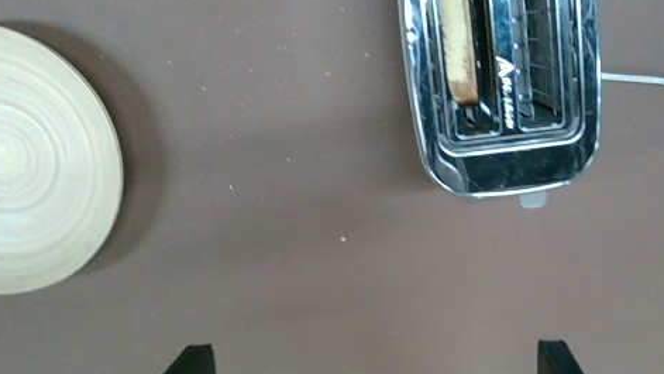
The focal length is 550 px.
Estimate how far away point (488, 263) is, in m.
0.66
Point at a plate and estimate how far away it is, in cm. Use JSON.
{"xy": [38, 143], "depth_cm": 61.2}
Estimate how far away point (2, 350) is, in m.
0.67
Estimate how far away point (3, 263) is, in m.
0.64
